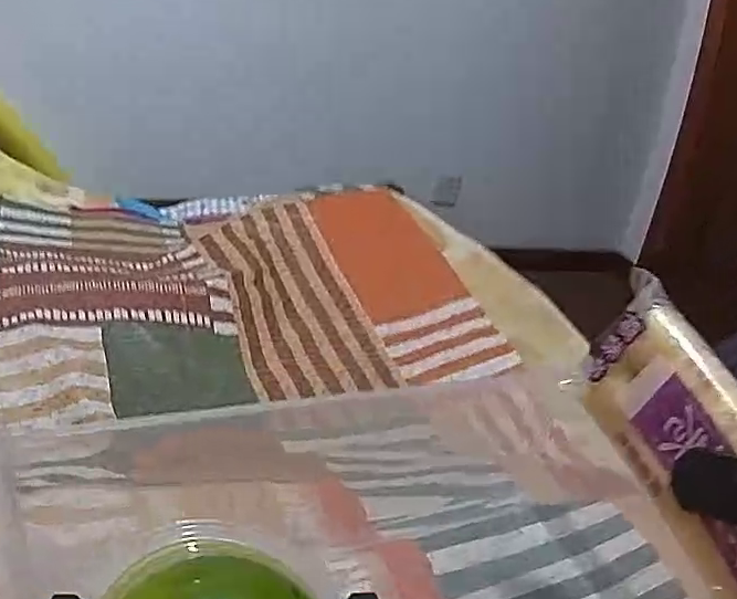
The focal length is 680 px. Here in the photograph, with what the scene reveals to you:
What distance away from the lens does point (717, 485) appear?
16.4 cm

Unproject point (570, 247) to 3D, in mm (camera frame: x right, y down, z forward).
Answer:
(710, -202, 2313)

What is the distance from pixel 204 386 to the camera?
0.474 meters

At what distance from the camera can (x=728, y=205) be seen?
196.6cm

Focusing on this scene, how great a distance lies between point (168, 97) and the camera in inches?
56.39

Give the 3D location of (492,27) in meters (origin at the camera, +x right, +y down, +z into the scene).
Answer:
(0.358, -0.740, 1.724)

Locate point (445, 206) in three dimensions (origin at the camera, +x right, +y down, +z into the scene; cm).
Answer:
(22.9, -27.4, 196.5)

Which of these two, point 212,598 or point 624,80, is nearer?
point 212,598

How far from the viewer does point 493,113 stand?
1.873 metres

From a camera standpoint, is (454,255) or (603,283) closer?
(454,255)

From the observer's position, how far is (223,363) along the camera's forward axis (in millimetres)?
502

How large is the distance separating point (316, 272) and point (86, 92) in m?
0.976

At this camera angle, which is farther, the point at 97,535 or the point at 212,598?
the point at 97,535

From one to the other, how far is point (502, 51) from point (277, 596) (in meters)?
1.864

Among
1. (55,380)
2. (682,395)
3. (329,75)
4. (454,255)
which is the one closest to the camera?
(682,395)

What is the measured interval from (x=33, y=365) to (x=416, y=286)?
34.3cm

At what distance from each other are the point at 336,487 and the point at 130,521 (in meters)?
0.104

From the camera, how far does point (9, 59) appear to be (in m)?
1.210

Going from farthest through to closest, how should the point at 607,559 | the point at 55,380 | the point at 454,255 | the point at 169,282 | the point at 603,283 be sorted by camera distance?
the point at 603,283 → the point at 454,255 → the point at 169,282 → the point at 55,380 → the point at 607,559

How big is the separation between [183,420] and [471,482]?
0.176 metres

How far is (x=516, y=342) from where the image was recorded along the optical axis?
58.3 cm

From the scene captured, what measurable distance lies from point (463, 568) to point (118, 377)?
0.898ft

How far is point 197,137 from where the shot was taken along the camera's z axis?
1514mm
